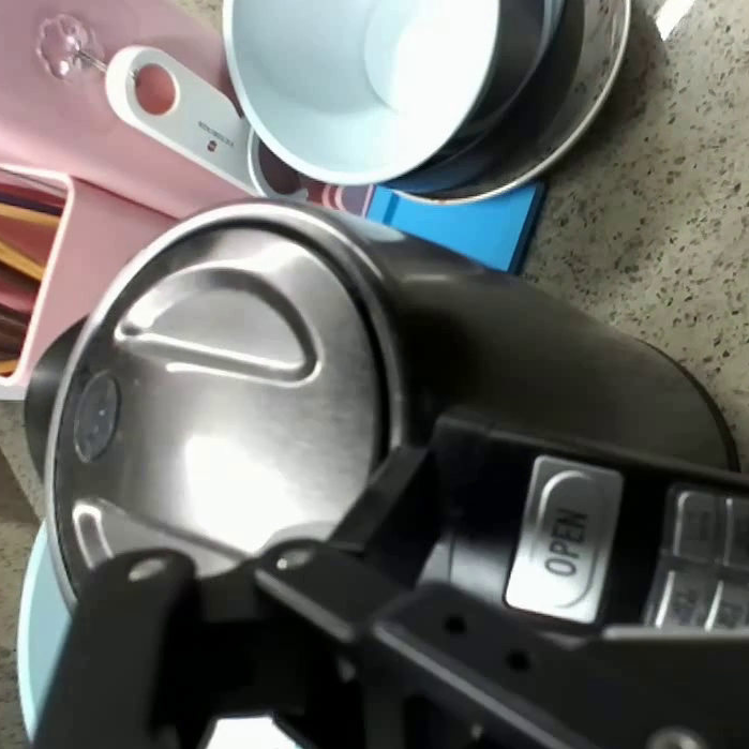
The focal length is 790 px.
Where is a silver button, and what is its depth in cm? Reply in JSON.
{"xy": [557, 574], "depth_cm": 15.5}
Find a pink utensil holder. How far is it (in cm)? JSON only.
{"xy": [86, 248], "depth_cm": 35.4}
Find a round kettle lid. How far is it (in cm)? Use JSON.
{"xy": [220, 419], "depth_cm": 18.5}
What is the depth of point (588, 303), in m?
0.405
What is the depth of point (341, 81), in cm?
42.4
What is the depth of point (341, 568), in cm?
10.8
